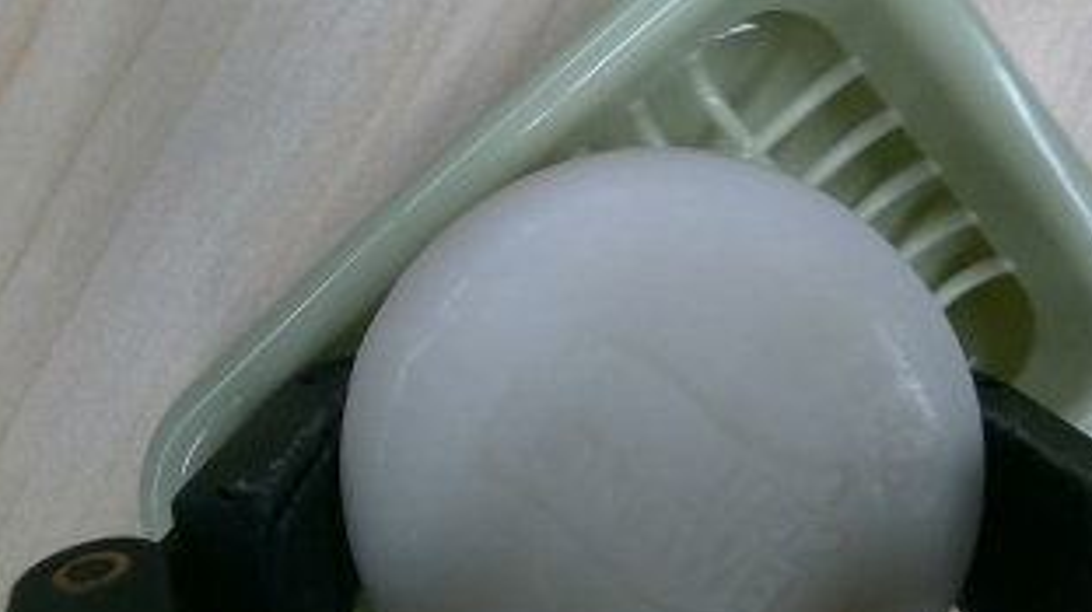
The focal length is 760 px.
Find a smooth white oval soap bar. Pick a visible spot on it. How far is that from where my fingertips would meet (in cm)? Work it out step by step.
Where the fingertips would meet: at (635, 407), depth ≈ 11.4 cm
Smooth white oval soap bar: at (666, 428), depth ≈ 7.0 cm
Forward = object depth - fingertip depth = 7.0 - 11.4 = -4.4 cm
Right of the fingertips ≈ -0.1 cm
Down from the fingertips ≈ -0.1 cm
Straight-line distance = √(forward² + right² + down²) = √((-4.4)² + (-0.1)² + (-0.1)²) = 4.4 cm
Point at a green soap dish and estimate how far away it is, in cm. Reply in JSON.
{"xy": [799, 54], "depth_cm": 11.5}
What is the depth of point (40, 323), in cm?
12.2
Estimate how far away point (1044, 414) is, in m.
0.08
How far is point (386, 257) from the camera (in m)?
0.10
